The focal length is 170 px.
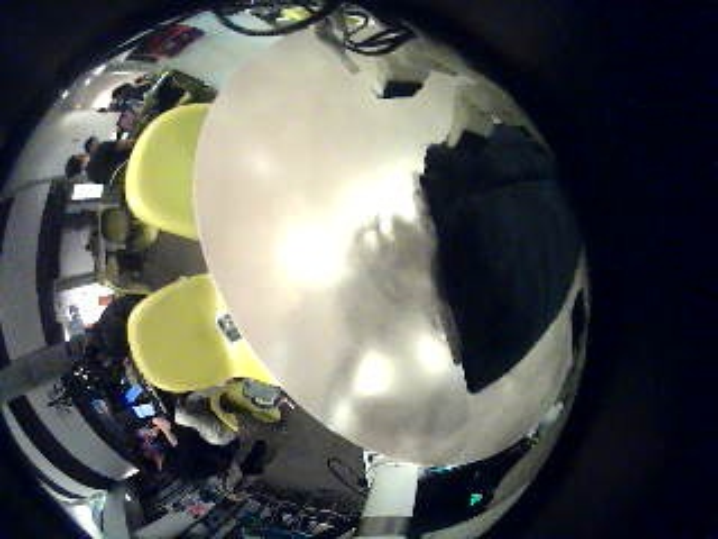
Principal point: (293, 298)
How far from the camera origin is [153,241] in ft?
6.341

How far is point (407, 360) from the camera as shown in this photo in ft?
0.425

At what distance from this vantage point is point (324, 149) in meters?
0.125

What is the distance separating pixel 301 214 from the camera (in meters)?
0.150

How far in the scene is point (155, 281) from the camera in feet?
7.334

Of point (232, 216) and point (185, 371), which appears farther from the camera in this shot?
point (185, 371)

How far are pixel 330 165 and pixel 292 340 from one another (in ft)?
0.596

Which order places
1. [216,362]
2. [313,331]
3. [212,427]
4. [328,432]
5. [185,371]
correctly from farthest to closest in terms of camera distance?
[328,432]
[212,427]
[216,362]
[185,371]
[313,331]

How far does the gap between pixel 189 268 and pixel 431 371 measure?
81.63 inches

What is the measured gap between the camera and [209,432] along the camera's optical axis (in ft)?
2.735

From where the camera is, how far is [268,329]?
196 millimetres

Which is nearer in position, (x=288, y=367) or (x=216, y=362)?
(x=288, y=367)

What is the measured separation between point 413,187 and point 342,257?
0.087 m

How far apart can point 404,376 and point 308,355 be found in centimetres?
10.1

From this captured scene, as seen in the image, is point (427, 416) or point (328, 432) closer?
point (427, 416)

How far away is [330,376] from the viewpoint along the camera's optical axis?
169mm

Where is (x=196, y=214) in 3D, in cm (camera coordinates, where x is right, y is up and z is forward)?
(-15.0, 13.3, 22.4)

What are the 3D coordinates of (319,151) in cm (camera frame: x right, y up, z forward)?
(2.7, 14.2, 12.7)

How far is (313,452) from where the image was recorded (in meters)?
1.323

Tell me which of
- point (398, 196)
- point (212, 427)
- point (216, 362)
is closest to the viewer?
point (398, 196)

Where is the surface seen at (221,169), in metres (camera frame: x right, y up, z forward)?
(-0.098, 0.180, 0.185)

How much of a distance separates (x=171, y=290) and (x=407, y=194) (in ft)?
2.317

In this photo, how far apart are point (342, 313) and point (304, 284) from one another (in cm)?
4.6
